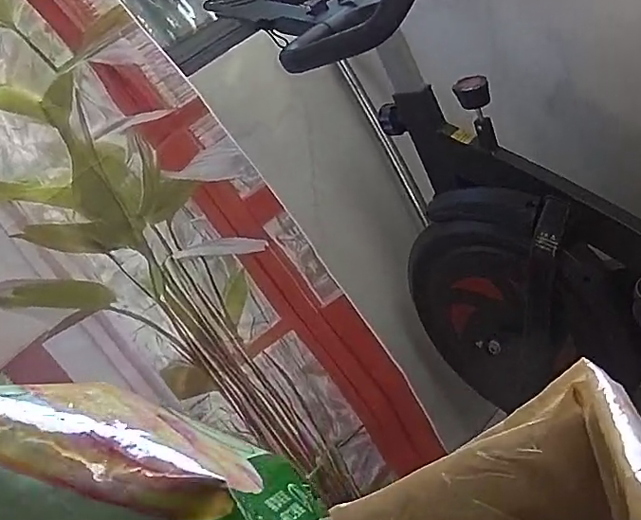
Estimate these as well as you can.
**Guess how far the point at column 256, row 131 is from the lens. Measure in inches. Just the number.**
53.0

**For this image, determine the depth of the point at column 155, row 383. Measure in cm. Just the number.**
85.3

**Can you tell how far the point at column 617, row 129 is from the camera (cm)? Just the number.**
113.1

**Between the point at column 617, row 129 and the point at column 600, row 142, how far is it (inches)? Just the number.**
1.9

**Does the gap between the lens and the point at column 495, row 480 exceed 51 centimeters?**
No

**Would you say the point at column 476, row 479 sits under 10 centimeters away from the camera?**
No

